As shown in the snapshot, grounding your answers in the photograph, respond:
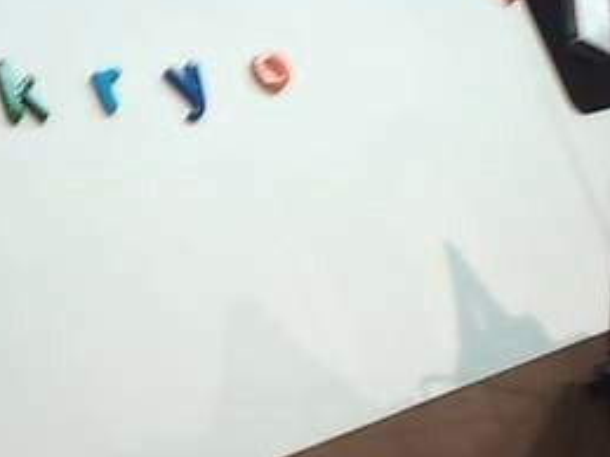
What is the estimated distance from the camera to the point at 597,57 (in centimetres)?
84.6

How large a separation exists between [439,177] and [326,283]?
0.435 ft

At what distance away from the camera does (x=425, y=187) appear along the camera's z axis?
2.271 ft

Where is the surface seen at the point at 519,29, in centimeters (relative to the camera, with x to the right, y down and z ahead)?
(16.0, -14.8, 81.1)

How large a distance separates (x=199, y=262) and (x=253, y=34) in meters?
0.162

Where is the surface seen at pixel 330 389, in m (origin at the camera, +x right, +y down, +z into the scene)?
(0.014, 0.090, 0.588)

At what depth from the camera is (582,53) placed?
83.8 centimetres

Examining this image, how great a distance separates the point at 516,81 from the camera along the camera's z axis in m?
0.786

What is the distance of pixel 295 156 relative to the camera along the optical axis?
0.640 meters

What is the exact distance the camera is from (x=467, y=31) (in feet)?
2.542

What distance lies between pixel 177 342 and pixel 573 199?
1.162ft

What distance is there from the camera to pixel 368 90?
2.281 ft

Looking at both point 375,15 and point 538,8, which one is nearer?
point 375,15

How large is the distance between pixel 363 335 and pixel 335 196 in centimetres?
8.7

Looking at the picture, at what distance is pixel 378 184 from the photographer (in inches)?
26.33

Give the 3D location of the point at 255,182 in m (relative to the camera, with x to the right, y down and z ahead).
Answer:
(-0.028, -0.026, 0.614)

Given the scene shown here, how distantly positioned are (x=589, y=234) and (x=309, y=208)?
24.6 cm

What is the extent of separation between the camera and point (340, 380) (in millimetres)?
594

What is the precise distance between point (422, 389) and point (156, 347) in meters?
0.173
